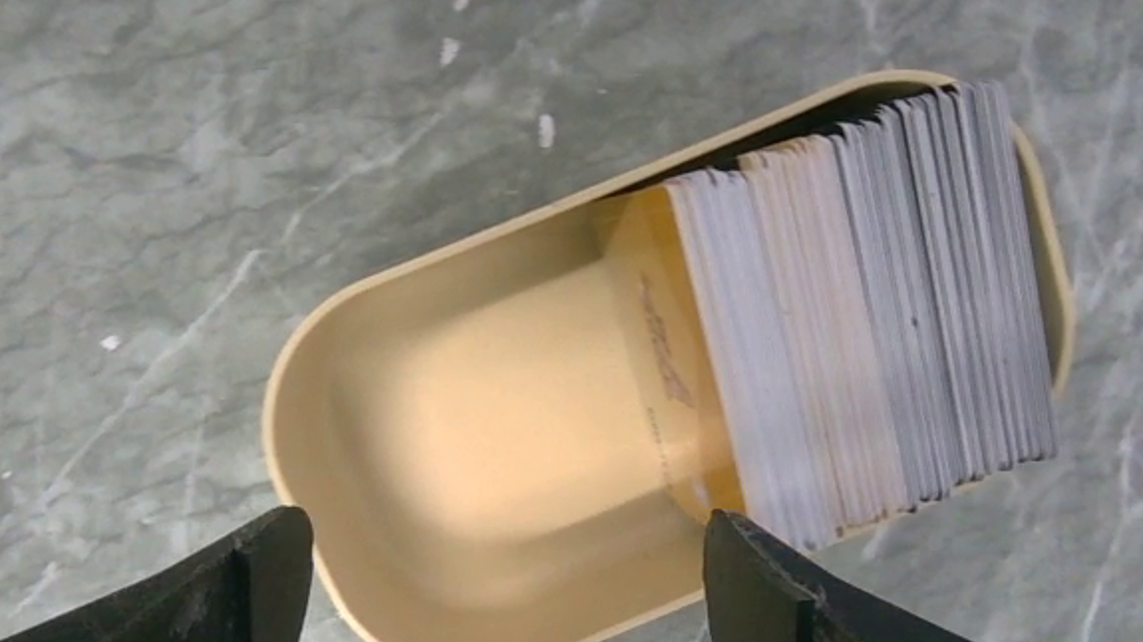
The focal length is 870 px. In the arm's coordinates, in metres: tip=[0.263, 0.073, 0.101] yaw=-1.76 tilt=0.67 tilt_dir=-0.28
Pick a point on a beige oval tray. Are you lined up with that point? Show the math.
Beige oval tray: at (462, 454)
Where the gripper would land, going straight down: (497, 424)
Offset right in the image ≈ -0.009 m
Offset up in the image ≈ -0.009 m
Image right, in the arm's axes = (cos(yaw), sin(yaw)) = (cos(-1.76), sin(-1.76)) = (-0.188, -0.982)
Image up, in the arm's axes = (-sin(yaw), cos(yaw)) = (0.982, -0.188)
Move = offset right · image right + offset up · image up = -0.009 · (-0.188, -0.982) + (-0.009) · (0.982, -0.188) = (-0.007, 0.011) m
New position = tip + move = (0.263, 0.073) + (-0.007, 0.011) = (0.256, 0.084) m
Length of the move = √((-0.007)² + 0.011²) = 0.013 m
Lined up (within 0.02 m)? 0.013 < 0.02, so yes
